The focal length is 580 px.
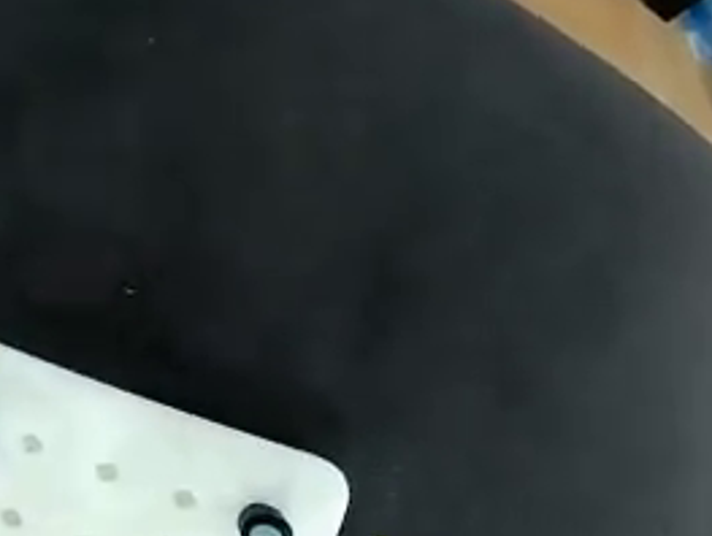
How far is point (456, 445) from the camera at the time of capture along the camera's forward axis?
15.6cm

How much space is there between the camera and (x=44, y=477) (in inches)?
4.50

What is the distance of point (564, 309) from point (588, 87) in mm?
92

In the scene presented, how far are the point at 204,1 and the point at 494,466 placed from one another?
0.550ft

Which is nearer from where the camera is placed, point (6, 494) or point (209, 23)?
point (6, 494)

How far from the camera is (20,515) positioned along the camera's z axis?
110 millimetres

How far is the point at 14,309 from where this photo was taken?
0.13 metres

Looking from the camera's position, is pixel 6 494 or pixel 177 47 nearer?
pixel 6 494

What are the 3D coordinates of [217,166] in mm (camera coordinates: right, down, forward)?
(-37, -28, 153)

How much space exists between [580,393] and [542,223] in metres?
0.06

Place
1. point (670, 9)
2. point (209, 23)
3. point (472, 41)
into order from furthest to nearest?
1. point (670, 9)
2. point (472, 41)
3. point (209, 23)

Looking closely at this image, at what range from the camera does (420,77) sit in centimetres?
18.0

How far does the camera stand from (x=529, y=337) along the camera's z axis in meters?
0.17

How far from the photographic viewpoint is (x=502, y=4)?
7.96 inches

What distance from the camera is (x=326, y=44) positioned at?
17.2 centimetres

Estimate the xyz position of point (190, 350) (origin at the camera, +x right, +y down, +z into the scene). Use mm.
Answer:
(-42, 21, 140)

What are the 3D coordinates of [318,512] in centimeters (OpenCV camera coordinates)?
(-0.9, 6.0, 13.2)

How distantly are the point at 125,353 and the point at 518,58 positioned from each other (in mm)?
166

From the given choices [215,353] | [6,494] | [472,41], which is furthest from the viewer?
[472,41]

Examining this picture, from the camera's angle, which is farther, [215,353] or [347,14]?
[347,14]

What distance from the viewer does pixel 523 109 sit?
191 mm

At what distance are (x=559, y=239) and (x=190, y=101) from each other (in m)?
0.12

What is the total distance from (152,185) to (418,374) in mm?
89
